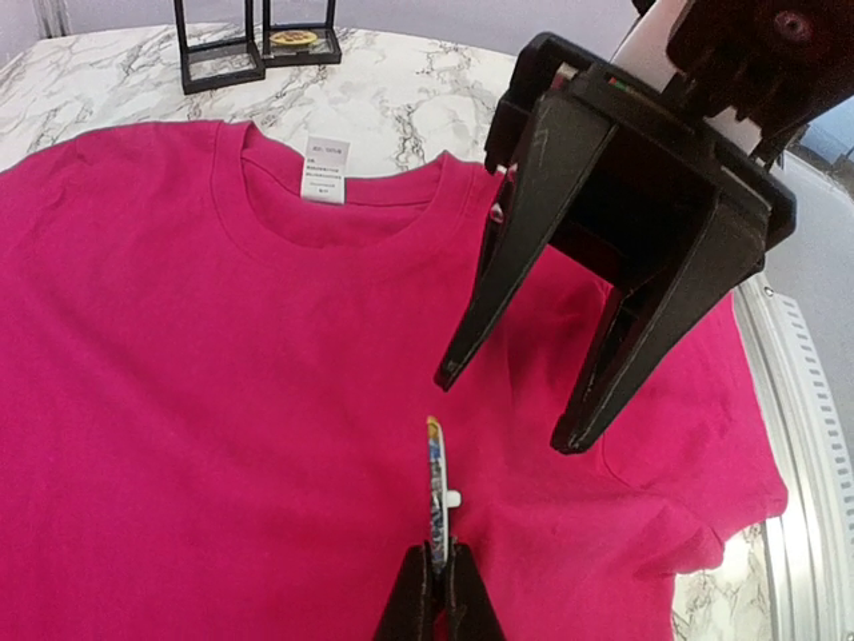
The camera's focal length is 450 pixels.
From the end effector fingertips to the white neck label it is 9.2 inches.
